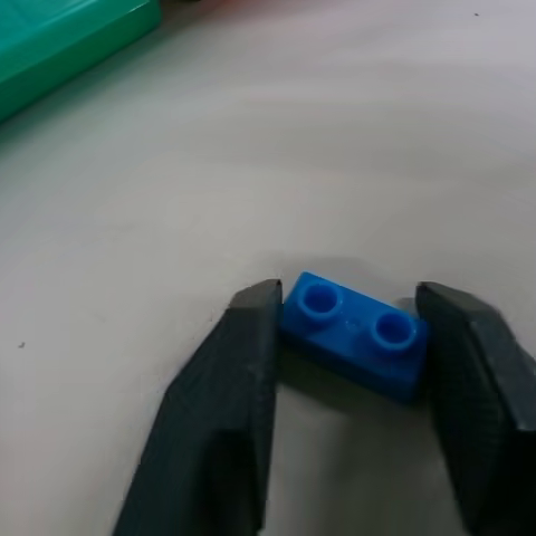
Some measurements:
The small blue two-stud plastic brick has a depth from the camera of 4in.
